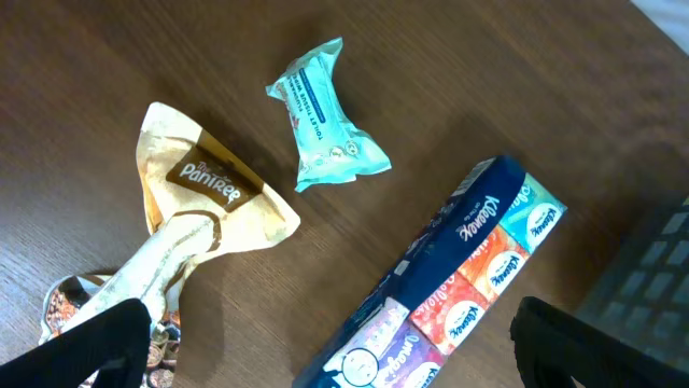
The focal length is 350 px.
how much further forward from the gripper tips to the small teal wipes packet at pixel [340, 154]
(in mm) 197 millimeters
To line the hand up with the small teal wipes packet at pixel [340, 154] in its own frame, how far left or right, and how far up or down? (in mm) Left 3 millimeters, down 23 millimeters
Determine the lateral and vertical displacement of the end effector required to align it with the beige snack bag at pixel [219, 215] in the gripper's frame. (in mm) Left 97 millimeters, down 61 millimeters
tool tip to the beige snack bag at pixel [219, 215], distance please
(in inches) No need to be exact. 8 inches
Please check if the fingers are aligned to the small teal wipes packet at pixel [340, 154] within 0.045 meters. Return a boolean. True
